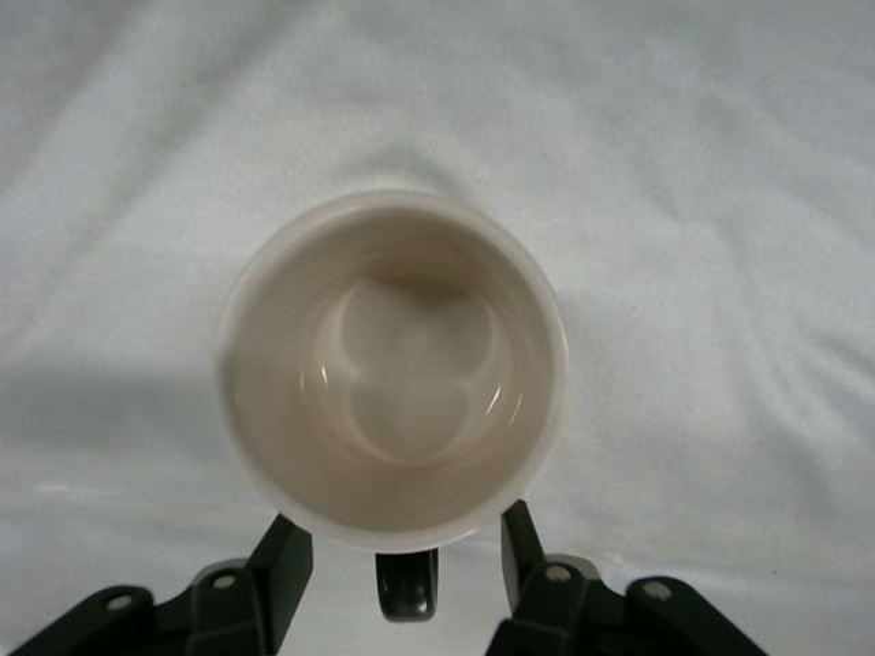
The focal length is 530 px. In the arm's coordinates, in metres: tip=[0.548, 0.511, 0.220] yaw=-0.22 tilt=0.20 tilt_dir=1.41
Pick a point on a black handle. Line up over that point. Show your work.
Black handle: at (408, 589)
Going straight down, the gripper lands at: (406, 522)
Offset right in the picture ≈ -0.001 m
Offset up in the picture ≈ -0.029 m
Picture right, in the arm's axes = (cos(yaw), sin(yaw)) = (cos(-0.22), sin(-0.22)) = (0.976, -0.218)
Picture up, in the arm's axes = (-sin(yaw), cos(yaw)) = (0.218, 0.976)
Move = offset right * picture right + offset up * picture up = -0.001 * (0.976, -0.218) + (-0.029) * (0.218, 0.976) = (-0.007, -0.028) m
Target = tip + move = (0.548, 0.511) + (-0.007, -0.028) = (0.541, 0.483) m
Length of the move = sqrt((-0.007)^2 + (-0.028)^2) = 0.029 m
Lined up before the move (within 0.02 m)? 0.029 >= 0.02, so no
